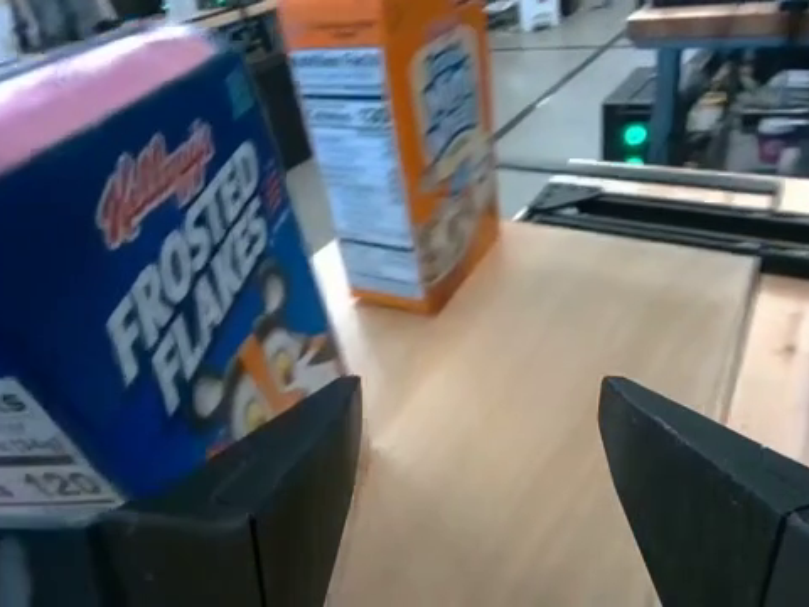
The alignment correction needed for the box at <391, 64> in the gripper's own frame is 0.025 meters to the left and 0.068 meters up.
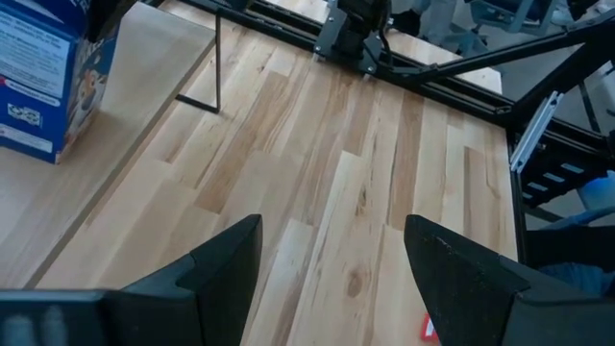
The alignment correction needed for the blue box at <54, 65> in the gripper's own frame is 0.162 meters to the left and 0.054 meters up.
